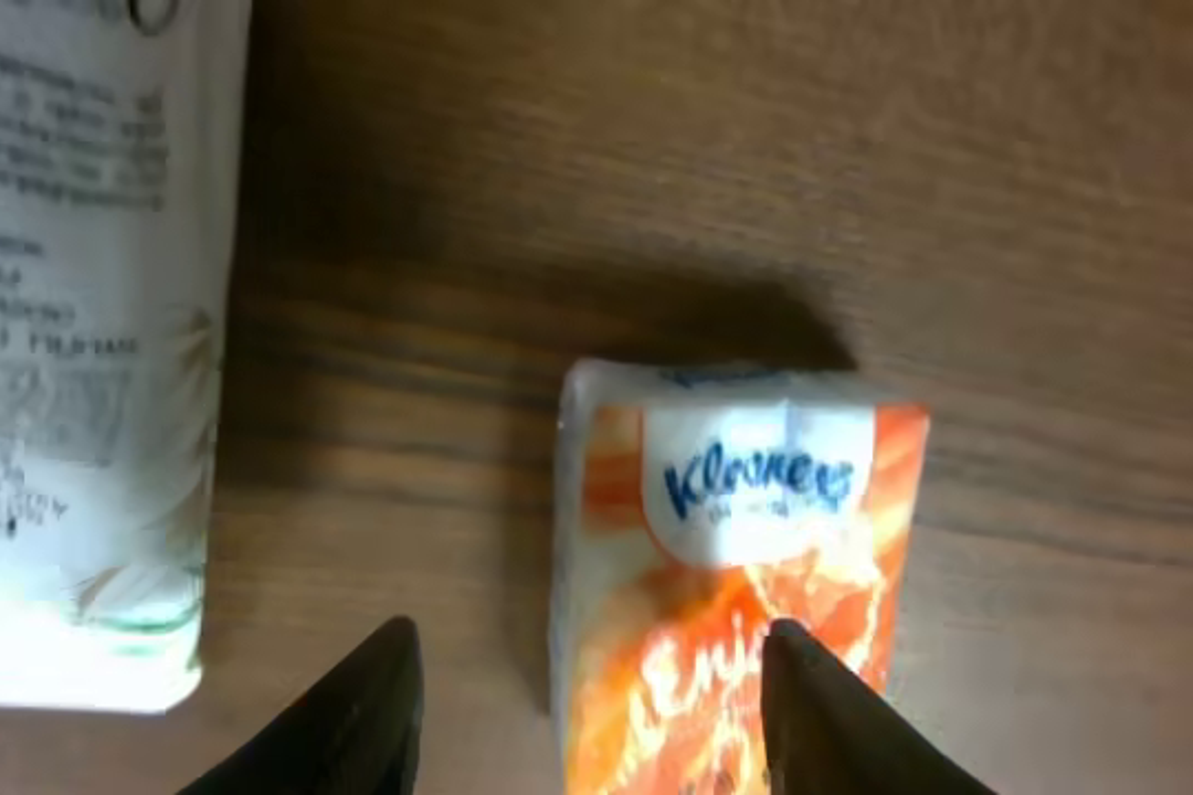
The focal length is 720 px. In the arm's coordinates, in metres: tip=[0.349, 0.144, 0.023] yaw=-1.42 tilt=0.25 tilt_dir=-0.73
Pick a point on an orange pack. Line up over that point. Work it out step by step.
Orange pack: at (738, 467)
Where the gripper would land: (572, 626)
Offset right in the picture ≈ 0.023 m
Offset up in the picture ≈ 0.024 m
Picture right, in the arm's axes = (cos(yaw), sin(yaw)) = (cos(-1.42), sin(-1.42)) = (0.150, -0.989)
Picture up, in the arm's axes = (-sin(yaw), cos(yaw)) = (0.989, 0.150)
Move = offset right × picture right + offset up × picture up = 0.023 × (0.150, -0.989) + 0.024 × (0.989, 0.150) = (0.027, -0.019) m
New position = tip + move = (0.349, 0.144) + (0.027, -0.019) = (0.376, 0.125) m
Distance to move = √(0.027² + (-0.019)²) = 0.033 m
Lined up before the move (within 0.02 m)? 0.033 ≥ 0.02, so no
